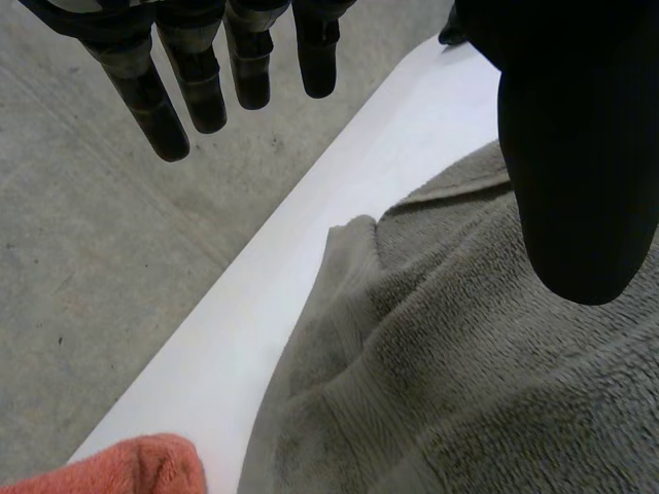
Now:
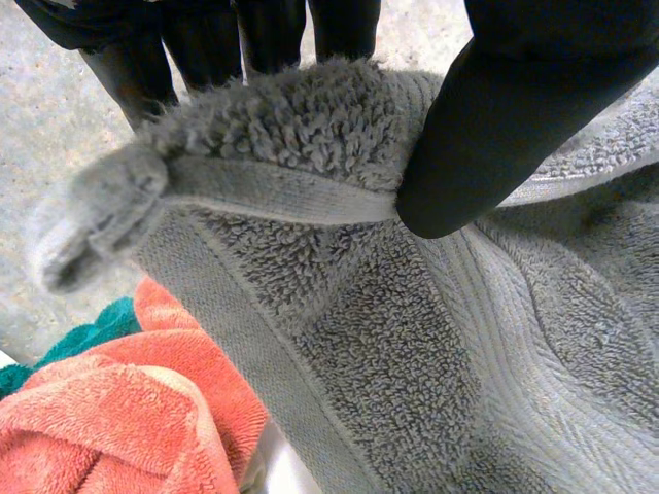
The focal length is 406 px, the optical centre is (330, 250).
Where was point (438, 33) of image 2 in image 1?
[294, 113]
